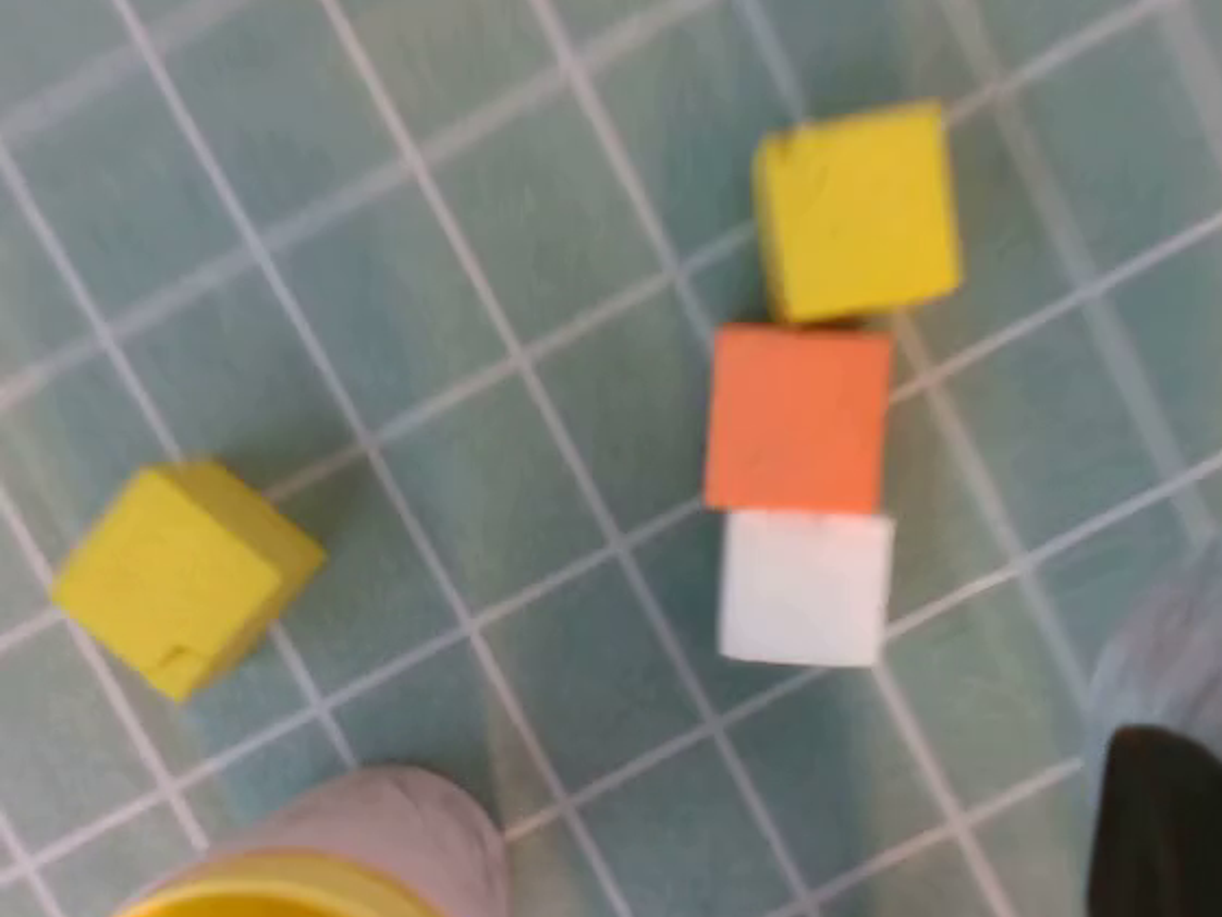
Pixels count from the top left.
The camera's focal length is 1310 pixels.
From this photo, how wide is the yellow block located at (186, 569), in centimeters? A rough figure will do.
4 cm
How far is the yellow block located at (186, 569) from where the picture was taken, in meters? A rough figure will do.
0.26 m
